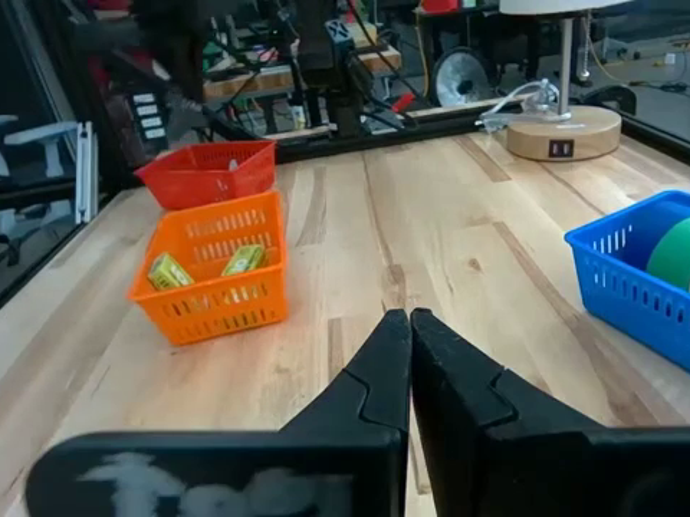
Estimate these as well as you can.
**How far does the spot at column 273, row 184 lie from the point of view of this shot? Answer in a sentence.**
In this image, the depth of the spot at column 273, row 184 is roughly 653 mm.

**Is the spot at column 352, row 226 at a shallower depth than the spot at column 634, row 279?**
nope

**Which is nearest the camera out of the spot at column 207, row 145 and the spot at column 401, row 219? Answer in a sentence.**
When the spot at column 207, row 145 and the spot at column 401, row 219 are compared by distance to the camera, the closer is the spot at column 401, row 219.

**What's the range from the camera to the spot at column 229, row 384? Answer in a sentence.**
In this image, the depth of the spot at column 229, row 384 is roughly 322 mm.

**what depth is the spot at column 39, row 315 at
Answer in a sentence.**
From where the picture was taken, the spot at column 39, row 315 is about 448 mm away.

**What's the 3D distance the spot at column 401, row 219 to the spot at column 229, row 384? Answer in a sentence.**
The real-world distance between the spot at column 401, row 219 and the spot at column 229, row 384 is approximately 256 mm.

